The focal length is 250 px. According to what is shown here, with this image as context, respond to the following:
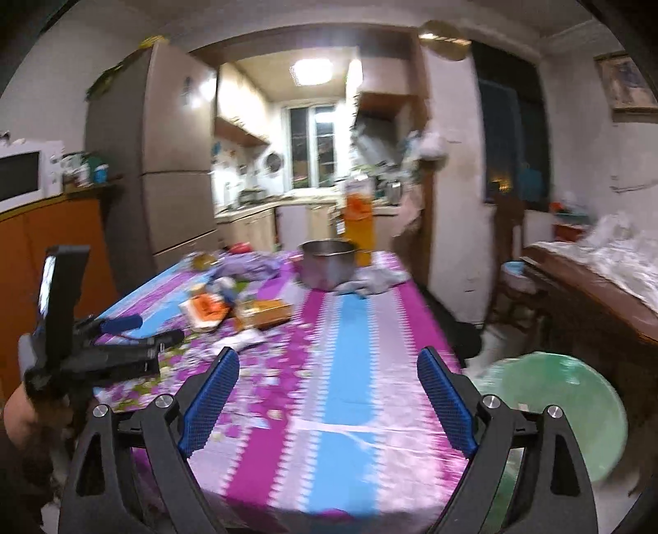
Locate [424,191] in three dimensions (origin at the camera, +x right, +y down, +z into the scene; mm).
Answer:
(603, -567, 1459)

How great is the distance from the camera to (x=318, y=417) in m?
0.254

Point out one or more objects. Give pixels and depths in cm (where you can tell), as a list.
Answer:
- green-lined bin [580,399]
- orange cabinet [75,222]
- steel pot [327,263]: 55.1 cm
- dark wooden table [596,296]
- tall orange drink bottle [358,222]: 67.7 cm

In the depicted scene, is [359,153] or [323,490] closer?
[323,490]

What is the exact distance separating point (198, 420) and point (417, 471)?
215mm

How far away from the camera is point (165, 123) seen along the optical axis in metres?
0.805

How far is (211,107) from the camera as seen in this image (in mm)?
1125

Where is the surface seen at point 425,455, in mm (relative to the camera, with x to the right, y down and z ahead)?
(97, 176, 195)

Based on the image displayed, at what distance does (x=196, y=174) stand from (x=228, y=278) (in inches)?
36.26

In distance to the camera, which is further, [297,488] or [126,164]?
[126,164]

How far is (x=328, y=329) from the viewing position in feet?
1.399

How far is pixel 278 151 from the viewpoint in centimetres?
333.2

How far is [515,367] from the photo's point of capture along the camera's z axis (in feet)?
0.969

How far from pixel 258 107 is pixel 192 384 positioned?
3.368 meters

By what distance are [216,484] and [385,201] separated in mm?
2038

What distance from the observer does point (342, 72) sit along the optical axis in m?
2.157

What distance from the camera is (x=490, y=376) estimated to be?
30.3 centimetres

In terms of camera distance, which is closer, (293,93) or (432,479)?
(432,479)
